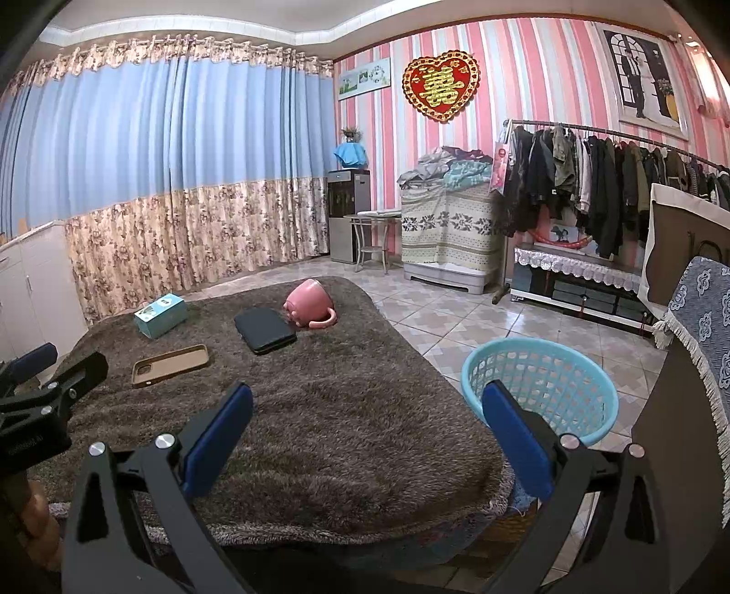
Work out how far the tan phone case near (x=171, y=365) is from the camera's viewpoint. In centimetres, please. 38 cm
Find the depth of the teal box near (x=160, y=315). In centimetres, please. 47 cm
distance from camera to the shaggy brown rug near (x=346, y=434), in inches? 11 in
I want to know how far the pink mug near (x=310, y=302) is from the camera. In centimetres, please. 50 cm
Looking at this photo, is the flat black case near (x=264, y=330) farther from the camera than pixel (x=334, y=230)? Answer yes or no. no
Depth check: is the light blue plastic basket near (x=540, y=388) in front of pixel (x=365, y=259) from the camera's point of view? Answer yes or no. yes
